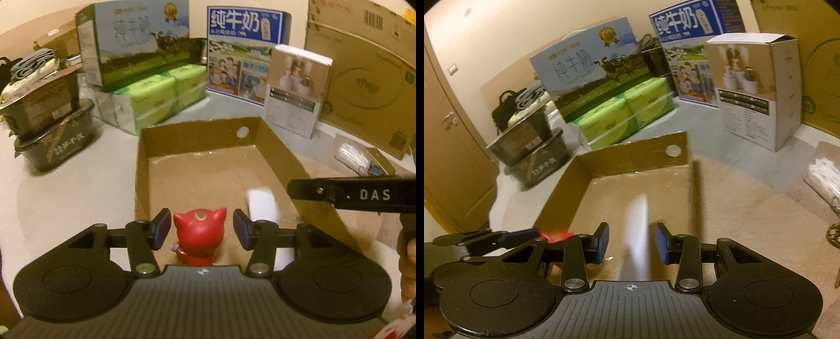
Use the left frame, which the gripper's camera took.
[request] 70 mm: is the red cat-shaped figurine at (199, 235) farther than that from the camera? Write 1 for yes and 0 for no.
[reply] 1
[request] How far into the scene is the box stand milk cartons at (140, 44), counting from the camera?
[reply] 352 mm
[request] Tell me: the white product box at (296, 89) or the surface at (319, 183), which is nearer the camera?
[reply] the surface at (319, 183)
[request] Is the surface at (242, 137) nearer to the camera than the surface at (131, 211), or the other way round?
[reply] the surface at (131, 211)
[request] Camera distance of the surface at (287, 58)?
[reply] 331 mm
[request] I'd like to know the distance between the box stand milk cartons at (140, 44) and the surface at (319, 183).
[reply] 421 mm
